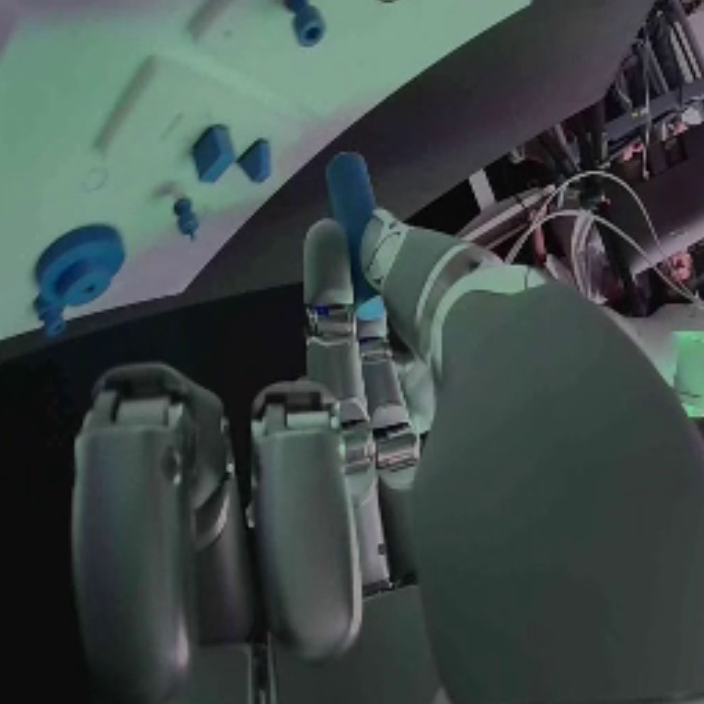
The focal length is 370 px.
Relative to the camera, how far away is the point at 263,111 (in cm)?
20.5

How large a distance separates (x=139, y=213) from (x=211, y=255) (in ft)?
0.435

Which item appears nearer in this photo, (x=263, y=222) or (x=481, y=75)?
(x=481, y=75)

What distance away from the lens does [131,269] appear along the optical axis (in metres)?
0.285

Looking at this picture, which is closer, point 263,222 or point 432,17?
point 432,17

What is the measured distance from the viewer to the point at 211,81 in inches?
6.44

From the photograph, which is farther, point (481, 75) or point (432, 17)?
point (481, 75)

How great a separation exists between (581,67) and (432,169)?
22.8 cm

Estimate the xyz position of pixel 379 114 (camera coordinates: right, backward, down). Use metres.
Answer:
(0.016, -0.289, -0.158)

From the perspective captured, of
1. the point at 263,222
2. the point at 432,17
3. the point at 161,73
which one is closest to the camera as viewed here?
the point at 161,73

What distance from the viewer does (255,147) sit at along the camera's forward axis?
0.226 m

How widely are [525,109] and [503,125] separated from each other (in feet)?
0.122

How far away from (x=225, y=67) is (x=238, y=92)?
0.065 ft

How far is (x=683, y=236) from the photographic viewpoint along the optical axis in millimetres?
971

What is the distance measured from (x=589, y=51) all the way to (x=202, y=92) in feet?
1.306

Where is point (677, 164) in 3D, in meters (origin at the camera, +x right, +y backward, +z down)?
(1.163, -0.942, -0.592)

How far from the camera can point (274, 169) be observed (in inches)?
10.91

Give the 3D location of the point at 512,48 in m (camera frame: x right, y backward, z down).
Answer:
(0.127, -0.264, -0.218)

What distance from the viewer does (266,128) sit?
221 mm

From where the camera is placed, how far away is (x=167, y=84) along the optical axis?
0.151 metres

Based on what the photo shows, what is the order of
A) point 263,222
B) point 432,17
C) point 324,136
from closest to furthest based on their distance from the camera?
point 432,17 < point 324,136 < point 263,222

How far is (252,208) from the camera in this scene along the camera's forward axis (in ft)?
1.065

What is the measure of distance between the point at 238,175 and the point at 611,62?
18.40 inches
